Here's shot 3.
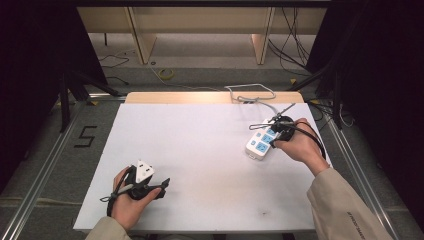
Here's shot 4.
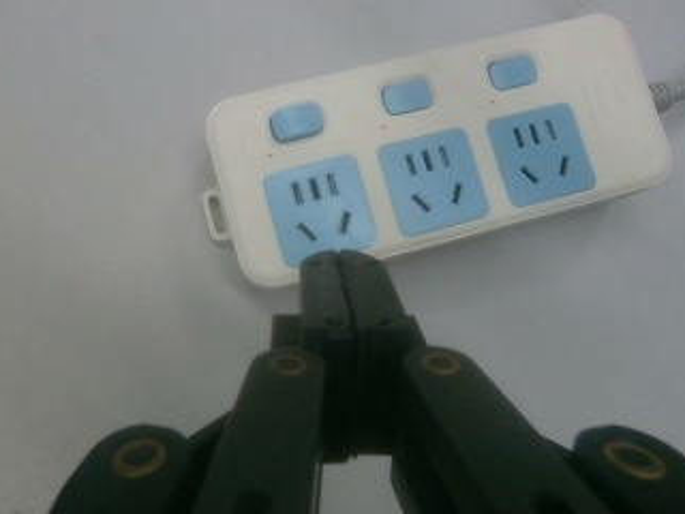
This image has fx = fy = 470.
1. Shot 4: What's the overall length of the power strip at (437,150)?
I'd put the power strip at (437,150) at 0.177m.
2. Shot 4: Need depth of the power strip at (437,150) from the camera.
Looks like 0.169m.
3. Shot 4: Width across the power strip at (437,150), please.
I'd put it at 0.070m.
